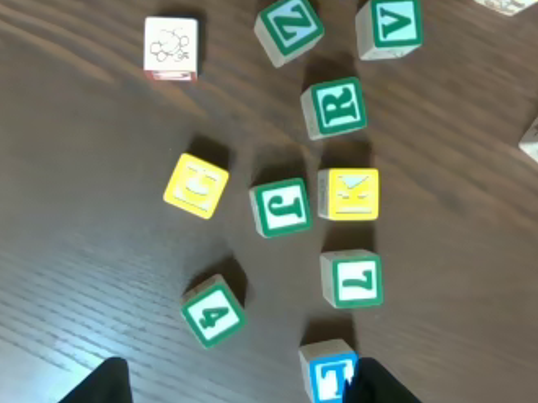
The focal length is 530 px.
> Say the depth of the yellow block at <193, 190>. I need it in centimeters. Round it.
~31 centimeters
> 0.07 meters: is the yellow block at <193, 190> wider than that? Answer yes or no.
no
